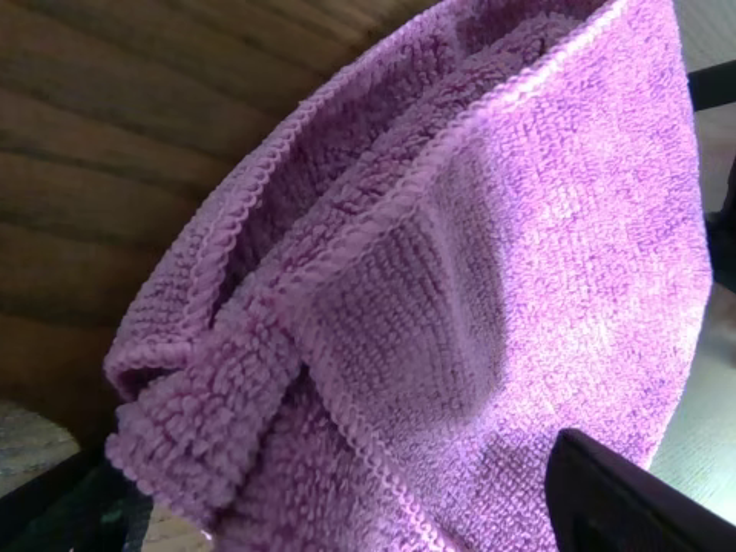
(1) Tell me how far into the scene pixel (13, 137) sits, measured from the camera. Answer in a sentence.
Solution: In this image, the depth of pixel (13, 137) is roughly 7.5 centimeters.
(2) Which one is deeper in the image, pixel (673, 51) or pixel (141, 111)? Answer in a sentence.
Solution: Seen from the camera, of pixel (141, 111) and pixel (673, 51) the further one is pixel (673, 51).
(3) Could you estimate how far pixel (69, 405) is from the camera? Answer in a sentence.
Solution: The distance between the camera and pixel (69, 405) comes out to 8.5 centimeters.
(4) Measure pixel (249, 155) to pixel (141, 111), straight line. Answer in a sentence.
Solution: In the real scene, pixel (249, 155) and pixel (141, 111) are separated by 2.2 centimeters, point to point.
(5) Depth estimate for pixel (249, 155), please. Answer in a sentence.
Solution: Measured from the camera, pixel (249, 155) is 10.1 centimeters away.
(6) From where this photo was taken, how far away is pixel (158, 51)? Answer in a sentence.
Solution: The range from the camera to pixel (158, 51) is 8.8 centimeters.
(7) Depth reading at pixel (345, 42)? Answer in a sentence.
Solution: The image puts pixel (345, 42) at a depth of 11.6 centimeters.
(8) Determine the distance from pixel (158, 51) to pixel (13, 137). Answer in a sentence.
Solution: The estimated distance from pixel (13, 137) to pixel (158, 51) is 2.9 centimeters.
